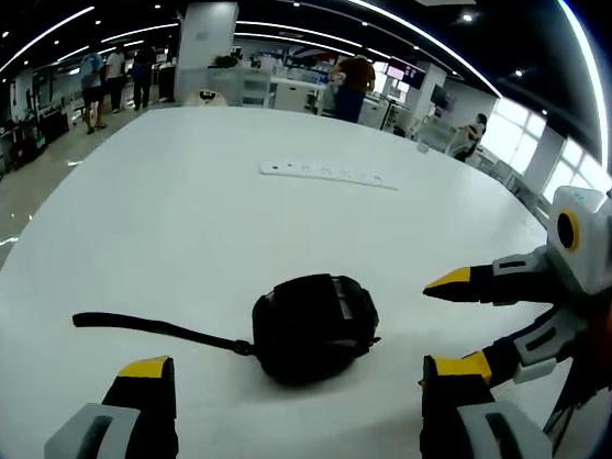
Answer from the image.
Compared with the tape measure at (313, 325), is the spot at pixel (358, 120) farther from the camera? Yes
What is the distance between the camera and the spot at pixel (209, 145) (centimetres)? Looks like 46.5 centimetres.
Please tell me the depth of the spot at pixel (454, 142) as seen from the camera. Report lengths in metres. It's about 2.882 metres away.
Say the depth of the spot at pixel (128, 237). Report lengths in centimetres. I'd say 22.7 centimetres.
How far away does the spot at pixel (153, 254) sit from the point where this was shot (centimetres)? Somewhere near 22.0 centimetres.
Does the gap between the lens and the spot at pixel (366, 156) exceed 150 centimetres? No
